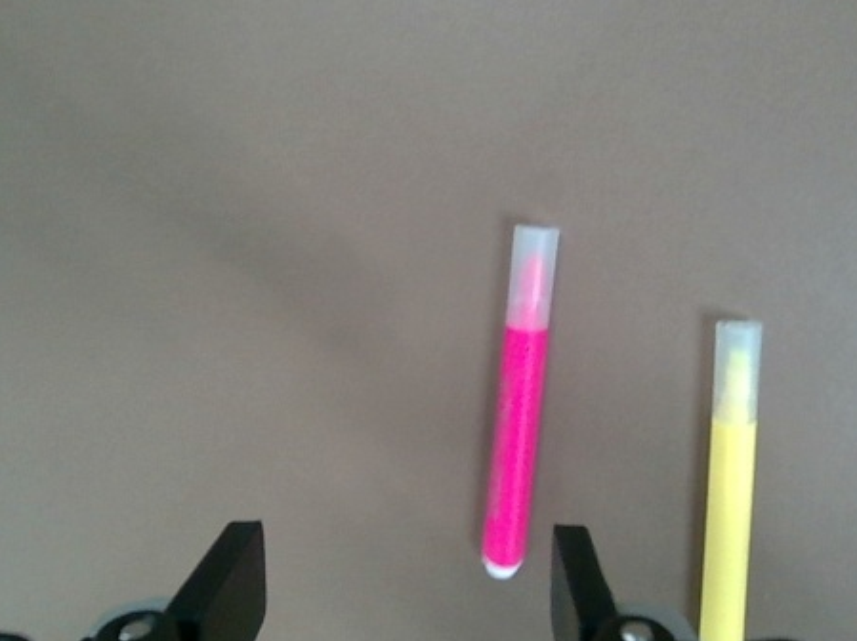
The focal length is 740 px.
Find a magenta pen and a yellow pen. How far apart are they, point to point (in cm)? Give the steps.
Magenta pen: at (535, 243), depth: about 25.5 cm
Yellow pen: at (737, 338), depth: about 25.5 cm
Gap in the image plane: about 7.8 cm
Depth gap = 25.5 - 25.5 = 0.0 cm
Total distance = sqrt(gap in the image plane^2 + depth gap^2) = sqrt(7.8^2 + 0.0^2) = 7.8 cm
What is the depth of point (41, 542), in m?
0.30
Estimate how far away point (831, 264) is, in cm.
25.4
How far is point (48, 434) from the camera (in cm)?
29.1
